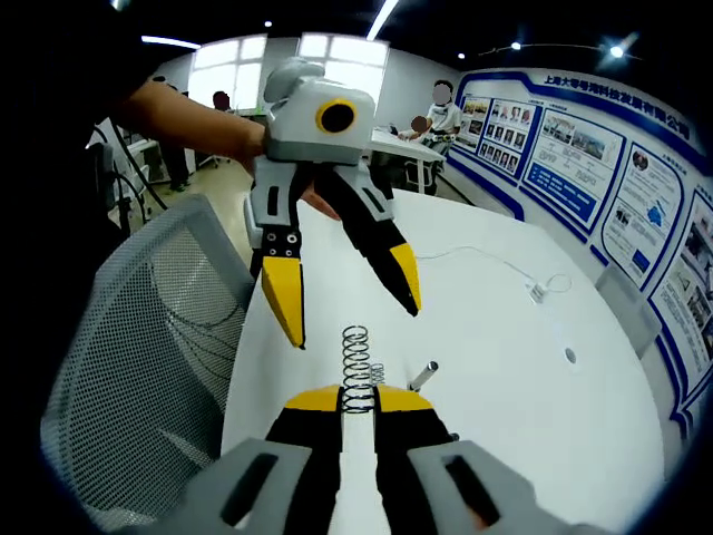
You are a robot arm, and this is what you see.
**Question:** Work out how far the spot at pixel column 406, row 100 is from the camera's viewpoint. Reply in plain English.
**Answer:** The spot at pixel column 406, row 100 is at a depth of 346.7cm.

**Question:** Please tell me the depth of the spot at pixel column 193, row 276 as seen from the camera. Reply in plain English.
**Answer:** From where the picture was taken, the spot at pixel column 193, row 276 is about 24.6cm away.

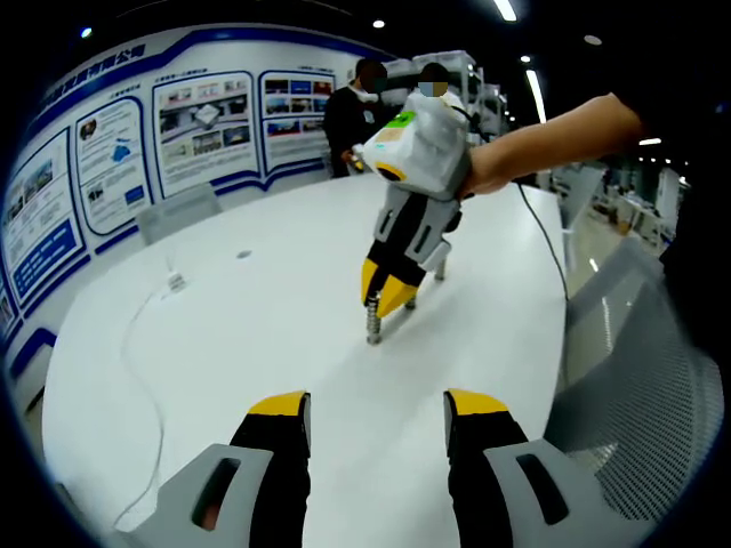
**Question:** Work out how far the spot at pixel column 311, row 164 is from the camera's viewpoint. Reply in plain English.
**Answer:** The spot at pixel column 311, row 164 is at a depth of 233.3cm.

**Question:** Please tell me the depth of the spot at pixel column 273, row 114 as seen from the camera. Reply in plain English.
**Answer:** From where the picture was taken, the spot at pixel column 273, row 114 is about 176.6cm away.

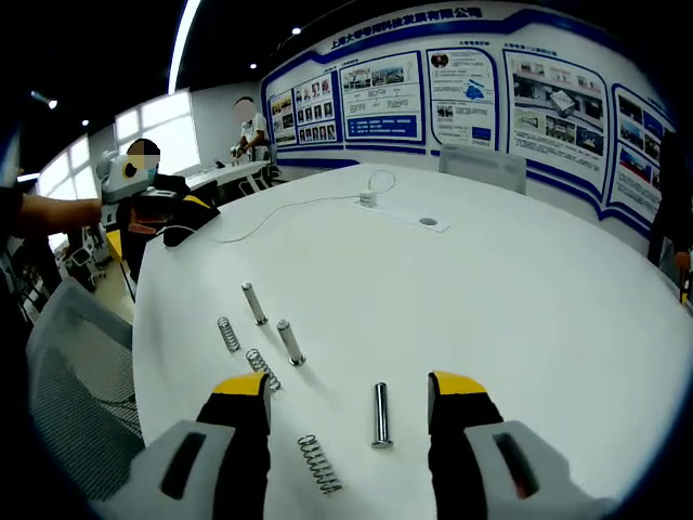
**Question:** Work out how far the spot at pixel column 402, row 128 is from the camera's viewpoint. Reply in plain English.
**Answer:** The spot at pixel column 402, row 128 is at a depth of 205.3cm.

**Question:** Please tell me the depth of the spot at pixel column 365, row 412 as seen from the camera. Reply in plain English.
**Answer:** From where the picture was taken, the spot at pixel column 365, row 412 is about 16.6cm away.

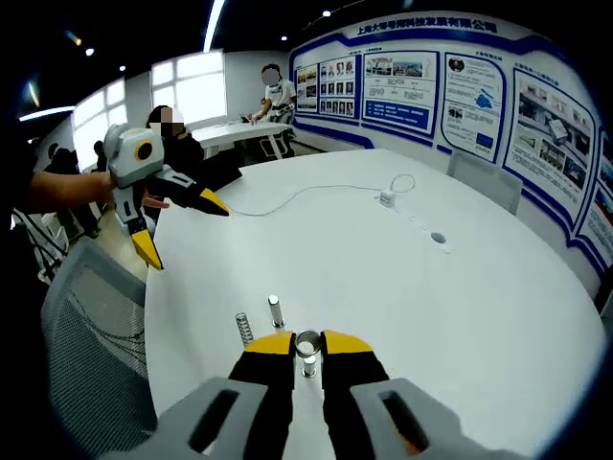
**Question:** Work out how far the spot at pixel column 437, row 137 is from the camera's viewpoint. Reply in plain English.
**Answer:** The spot at pixel column 437, row 137 is at a depth of 164.9cm.

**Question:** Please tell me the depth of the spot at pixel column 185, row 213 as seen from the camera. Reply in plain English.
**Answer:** From where the picture was taken, the spot at pixel column 185, row 213 is about 48.7cm away.

